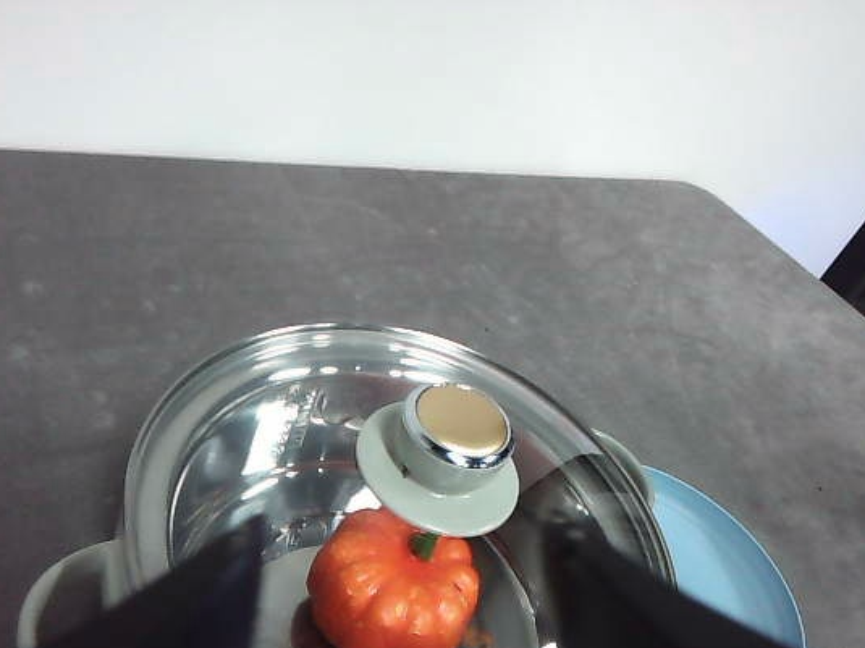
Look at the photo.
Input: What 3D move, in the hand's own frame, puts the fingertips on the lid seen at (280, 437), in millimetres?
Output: left by 64 mm; down by 82 mm; forward by 226 mm
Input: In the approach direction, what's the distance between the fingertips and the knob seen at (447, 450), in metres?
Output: ~0.132 m
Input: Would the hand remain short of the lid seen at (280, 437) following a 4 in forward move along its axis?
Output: yes
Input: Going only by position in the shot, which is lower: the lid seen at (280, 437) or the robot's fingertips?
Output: the robot's fingertips
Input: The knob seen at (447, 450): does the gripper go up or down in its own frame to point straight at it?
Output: down
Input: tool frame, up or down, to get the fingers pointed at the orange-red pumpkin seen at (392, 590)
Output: down
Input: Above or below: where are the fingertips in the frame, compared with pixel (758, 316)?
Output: below
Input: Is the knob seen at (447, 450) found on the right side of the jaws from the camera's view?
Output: yes
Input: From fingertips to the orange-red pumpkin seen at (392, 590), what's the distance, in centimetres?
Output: ~19.9 cm
